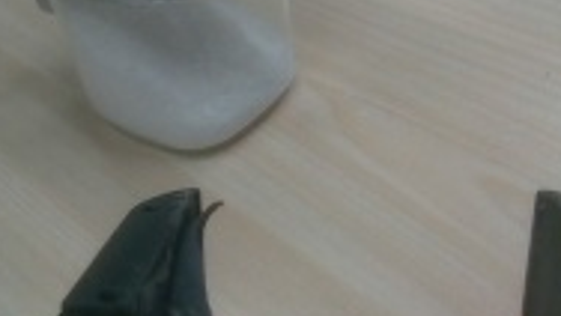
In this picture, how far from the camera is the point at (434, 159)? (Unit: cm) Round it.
23 centimetres
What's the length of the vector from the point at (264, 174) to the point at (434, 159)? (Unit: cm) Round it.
6 centimetres
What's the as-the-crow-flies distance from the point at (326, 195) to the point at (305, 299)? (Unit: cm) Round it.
4 centimetres
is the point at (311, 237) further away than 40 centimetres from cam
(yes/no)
no
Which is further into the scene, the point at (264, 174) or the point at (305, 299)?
the point at (264, 174)
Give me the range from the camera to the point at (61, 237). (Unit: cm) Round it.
22 centimetres
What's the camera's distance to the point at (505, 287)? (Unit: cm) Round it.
19 centimetres
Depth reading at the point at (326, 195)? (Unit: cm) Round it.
23 centimetres
